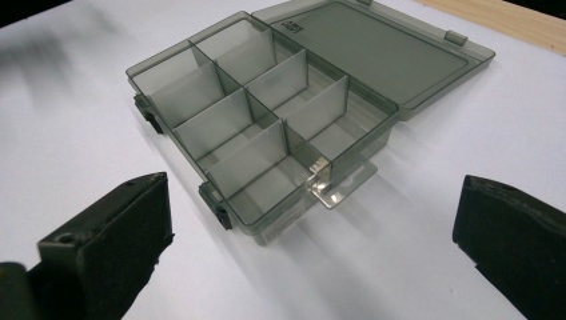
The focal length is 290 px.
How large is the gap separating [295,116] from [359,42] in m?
0.148

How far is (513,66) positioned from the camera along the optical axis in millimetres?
258

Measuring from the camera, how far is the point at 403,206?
20.0 centimetres

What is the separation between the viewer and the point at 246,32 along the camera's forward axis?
11.92 inches

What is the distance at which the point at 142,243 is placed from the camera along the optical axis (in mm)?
73

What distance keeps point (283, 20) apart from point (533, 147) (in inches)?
10.13

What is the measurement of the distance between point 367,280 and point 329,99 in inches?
5.08

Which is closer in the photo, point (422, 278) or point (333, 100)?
point (422, 278)

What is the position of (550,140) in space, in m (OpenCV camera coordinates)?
(0.197, -0.014, 0.212)

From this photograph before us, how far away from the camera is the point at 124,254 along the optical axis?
0.066 m

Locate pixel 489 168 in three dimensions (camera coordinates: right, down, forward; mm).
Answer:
(148, 6, 207)

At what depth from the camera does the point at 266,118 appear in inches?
8.76

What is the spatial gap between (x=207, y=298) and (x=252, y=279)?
0.099ft

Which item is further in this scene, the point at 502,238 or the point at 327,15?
the point at 327,15

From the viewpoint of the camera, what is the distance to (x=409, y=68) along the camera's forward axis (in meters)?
0.269

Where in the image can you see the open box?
(267,126)

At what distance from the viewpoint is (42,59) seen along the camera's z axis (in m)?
0.369

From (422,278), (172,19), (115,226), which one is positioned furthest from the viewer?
(172,19)
